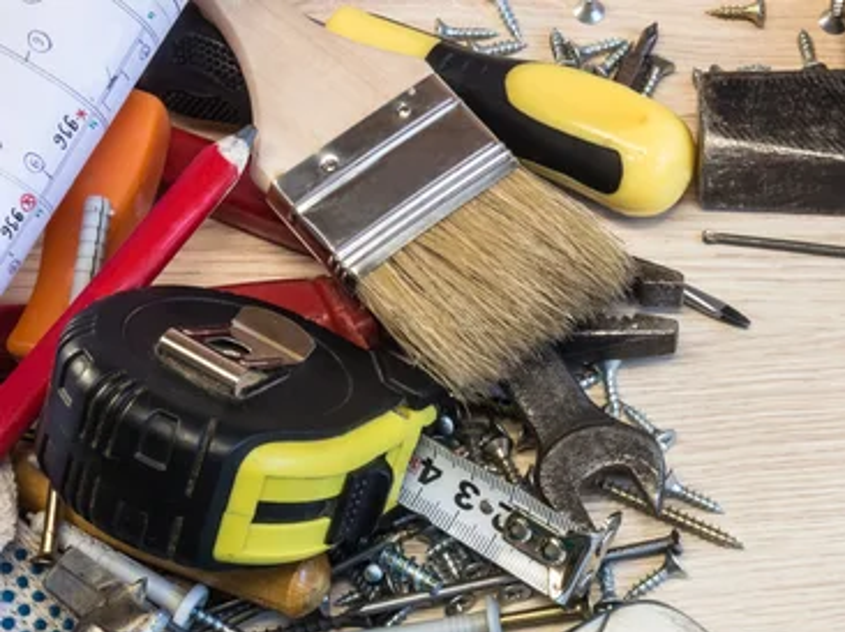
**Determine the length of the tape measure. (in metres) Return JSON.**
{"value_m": 0.123}

